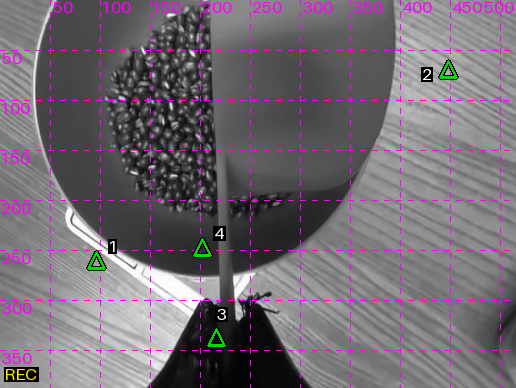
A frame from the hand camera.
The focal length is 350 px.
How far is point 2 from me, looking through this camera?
Approximately 23.3 cm
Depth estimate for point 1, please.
Approximately 29.7 cm
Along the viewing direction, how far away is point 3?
Approximately 7.0 cm
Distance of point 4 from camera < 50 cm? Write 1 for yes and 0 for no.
1
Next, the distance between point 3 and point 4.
Approximately 13.2 cm
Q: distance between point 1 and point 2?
Approximately 30.7 cm
